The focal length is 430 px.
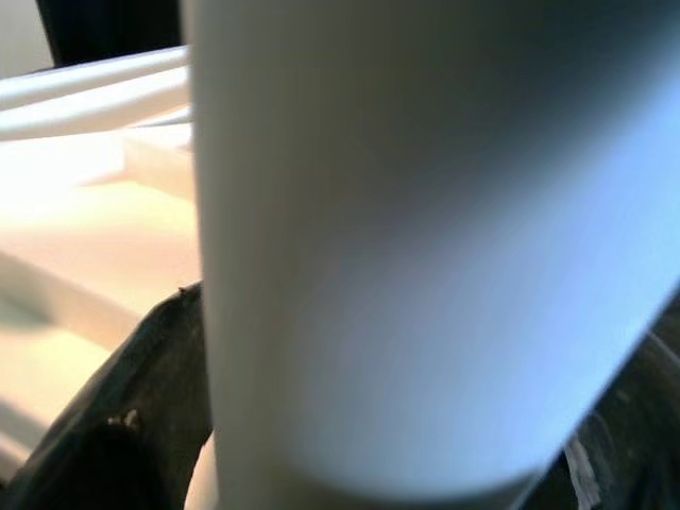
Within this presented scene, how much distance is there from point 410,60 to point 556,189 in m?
0.022

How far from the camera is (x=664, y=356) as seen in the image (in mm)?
59

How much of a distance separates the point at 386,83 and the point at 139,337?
0.052 metres

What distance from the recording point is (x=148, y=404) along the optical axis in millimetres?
61

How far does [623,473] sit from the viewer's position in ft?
0.198

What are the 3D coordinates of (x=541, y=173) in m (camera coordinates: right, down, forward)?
(0.023, -0.008, 0.048)

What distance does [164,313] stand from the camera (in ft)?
0.225

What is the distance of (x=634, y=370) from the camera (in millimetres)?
61

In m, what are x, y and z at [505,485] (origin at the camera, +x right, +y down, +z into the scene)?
(0.025, 0.035, 0.063)

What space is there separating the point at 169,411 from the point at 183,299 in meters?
0.018

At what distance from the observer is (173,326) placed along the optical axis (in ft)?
0.220

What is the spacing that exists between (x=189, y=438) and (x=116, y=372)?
1.7 cm

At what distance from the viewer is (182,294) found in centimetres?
7.5

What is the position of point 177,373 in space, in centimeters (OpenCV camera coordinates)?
(-2.5, 1.9, 6.6)

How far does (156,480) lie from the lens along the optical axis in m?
0.061

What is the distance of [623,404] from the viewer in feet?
0.202
